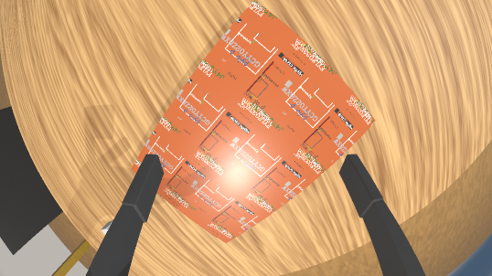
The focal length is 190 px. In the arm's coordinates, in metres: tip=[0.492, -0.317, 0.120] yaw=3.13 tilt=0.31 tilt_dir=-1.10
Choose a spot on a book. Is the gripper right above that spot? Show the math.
Book: at (252, 126)
Where the gripper would land: (260, 127)
Gap right in the image ≈ -0.006 m
Gap up in the image ≈ 0.001 m
Image right, in the arm's axes = (cos(yaw), sin(yaw)) = (cos(3.13), sin(3.13)) = (-1.000, 0.012)
Image up, in the arm's axes = (-sin(yaw), cos(yaw)) = (-0.012, -1.000)
Move = gap right × image right + gap up × image up = -0.006 × (-1.000, 0.012) + 0.001 × (-0.012, -1.000) = (0.006, -0.001) m
Goal = tip + move = (0.492, -0.317) + (0.006, -0.001) = (0.498, -0.318) m
Distance to move = √(0.006² + (-0.001)²) = 0.006 m
Lined up (within 0.02 m)? 0.006 < 0.02, so yes
